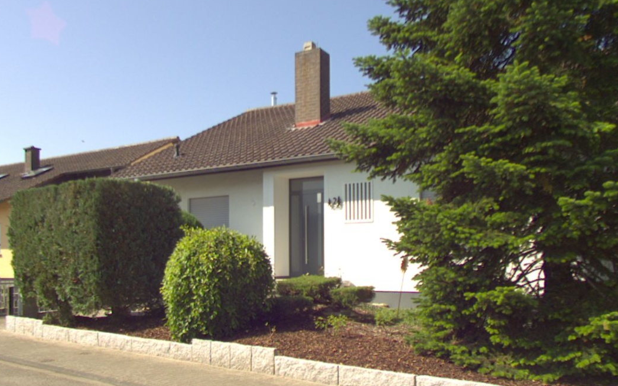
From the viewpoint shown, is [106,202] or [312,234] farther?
[312,234]

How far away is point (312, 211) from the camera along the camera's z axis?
1445cm

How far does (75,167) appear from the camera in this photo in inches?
1033

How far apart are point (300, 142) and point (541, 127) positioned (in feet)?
28.3

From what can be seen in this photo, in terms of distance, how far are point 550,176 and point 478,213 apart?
788 mm

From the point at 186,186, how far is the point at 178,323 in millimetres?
7683

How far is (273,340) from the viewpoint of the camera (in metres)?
8.48

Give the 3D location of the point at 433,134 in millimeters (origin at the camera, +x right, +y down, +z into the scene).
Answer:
(1479, -676, 7386)

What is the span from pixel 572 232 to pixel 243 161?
9014mm

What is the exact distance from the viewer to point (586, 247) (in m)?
6.81

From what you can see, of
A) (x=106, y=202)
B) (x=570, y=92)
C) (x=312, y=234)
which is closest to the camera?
(x=570, y=92)

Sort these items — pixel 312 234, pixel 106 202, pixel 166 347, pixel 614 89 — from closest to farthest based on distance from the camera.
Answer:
pixel 614 89 < pixel 166 347 < pixel 106 202 < pixel 312 234

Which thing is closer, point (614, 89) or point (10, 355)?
point (614, 89)

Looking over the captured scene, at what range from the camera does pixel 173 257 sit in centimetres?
1146

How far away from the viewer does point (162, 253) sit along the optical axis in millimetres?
11275

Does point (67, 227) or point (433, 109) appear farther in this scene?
point (67, 227)

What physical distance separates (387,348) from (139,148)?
21361 millimetres

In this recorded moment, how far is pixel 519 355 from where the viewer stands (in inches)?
263

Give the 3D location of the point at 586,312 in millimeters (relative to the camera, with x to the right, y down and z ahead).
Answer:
(2931, 1244, 6451)

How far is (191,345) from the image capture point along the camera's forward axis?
8458 millimetres

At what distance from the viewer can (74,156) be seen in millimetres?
29919

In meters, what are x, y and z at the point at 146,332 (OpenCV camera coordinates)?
(-2.79, 2.33, 9.77)

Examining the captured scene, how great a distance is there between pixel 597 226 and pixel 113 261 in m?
7.79
